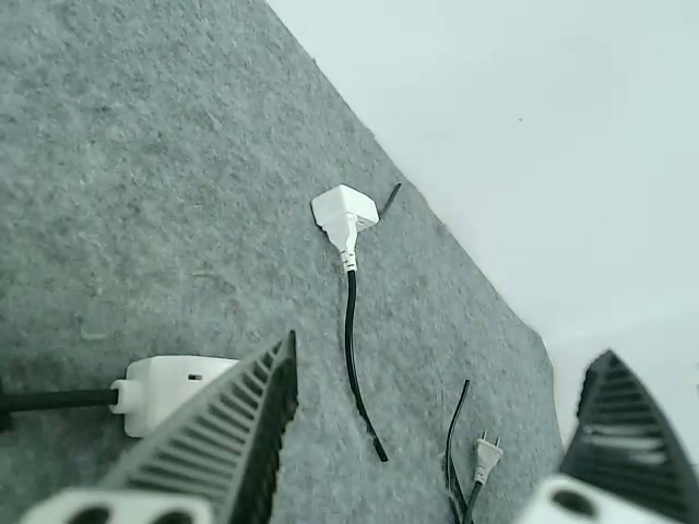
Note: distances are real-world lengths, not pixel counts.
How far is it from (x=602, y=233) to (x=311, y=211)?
1.290 feet

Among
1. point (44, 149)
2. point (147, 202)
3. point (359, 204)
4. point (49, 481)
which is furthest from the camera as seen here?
point (359, 204)

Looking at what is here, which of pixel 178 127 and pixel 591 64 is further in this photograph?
pixel 591 64

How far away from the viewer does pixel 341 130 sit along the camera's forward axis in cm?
43.4

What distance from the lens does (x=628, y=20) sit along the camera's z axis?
15.28 inches

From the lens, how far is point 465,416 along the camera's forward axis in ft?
1.467

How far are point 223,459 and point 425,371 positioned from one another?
1.121ft

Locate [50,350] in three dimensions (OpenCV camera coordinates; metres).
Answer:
(-0.101, 0.030, 0.169)

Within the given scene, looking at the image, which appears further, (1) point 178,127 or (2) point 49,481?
(1) point 178,127

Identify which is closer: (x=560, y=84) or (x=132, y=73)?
(x=132, y=73)

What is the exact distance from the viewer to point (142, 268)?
210 millimetres

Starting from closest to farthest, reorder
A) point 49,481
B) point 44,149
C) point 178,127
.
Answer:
point 49,481
point 44,149
point 178,127

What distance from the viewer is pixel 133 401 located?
0.175 meters

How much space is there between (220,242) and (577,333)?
641 mm

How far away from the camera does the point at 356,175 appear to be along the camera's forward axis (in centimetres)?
42.9

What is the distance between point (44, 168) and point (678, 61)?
46.9 cm

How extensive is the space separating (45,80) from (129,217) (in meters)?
0.064

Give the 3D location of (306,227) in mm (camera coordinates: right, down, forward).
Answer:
(-28, -24, 333)

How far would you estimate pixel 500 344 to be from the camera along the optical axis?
23.97 inches

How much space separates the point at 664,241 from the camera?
576mm

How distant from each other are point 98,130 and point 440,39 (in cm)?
30.1

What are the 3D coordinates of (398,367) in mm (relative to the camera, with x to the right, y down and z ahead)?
(39, 79, 372)

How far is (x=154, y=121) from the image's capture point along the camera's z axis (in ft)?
0.813
